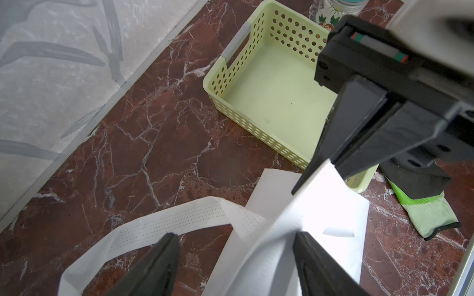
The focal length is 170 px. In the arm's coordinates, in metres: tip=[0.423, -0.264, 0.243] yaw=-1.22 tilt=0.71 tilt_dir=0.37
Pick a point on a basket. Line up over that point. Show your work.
Basket: at (265, 91)
Going straight down, the gripper lands at: (238, 205)
Gap right in the image ~ 0.060 m
Gap up in the image ~ 0.220 m
Image right, in the arm's axes = (cos(yaw), sin(yaw)) = (cos(-1.22), sin(-1.22)) = (0.344, -0.939)
Image up, in the arm's axes = (-sin(yaw), cos(yaw)) = (0.939, 0.344)
Move = gap right * image right + gap up * image up = 0.060 * (0.344, -0.939) + 0.220 * (0.939, 0.344) = (0.227, 0.019) m
New position = tip + move = (0.423, -0.264) + (0.227, 0.019) = (0.650, -0.245) m
Length of the move = sqrt(0.227**2 + 0.019**2) = 0.228 m
Lined up already (within 0.02 m)? 0.228 >= 0.02, so no
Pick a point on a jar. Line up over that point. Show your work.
Jar: at (331, 9)
Going straight down, the gripper lands at: (238, 205)
Gap right in the image ~ 0.186 m
Gap up in the image ~ 0.347 m
Image right, in the arm's axes = (cos(yaw), sin(yaw)) = (cos(-1.22), sin(-1.22)) = (0.344, -0.939)
Image up, in the arm's axes = (-sin(yaw), cos(yaw)) = (0.939, 0.344)
Move = gap right * image right + gap up * image up = 0.186 * (0.344, -0.939) + 0.347 * (0.939, 0.344) = (0.390, -0.055) m
New position = tip + move = (0.423, -0.264) + (0.390, -0.055) = (0.813, -0.319) m
Length of the move = sqrt(0.390**2 + (-0.055)**2) = 0.394 m
Lined up already (within 0.02 m)? 0.394 >= 0.02, so no
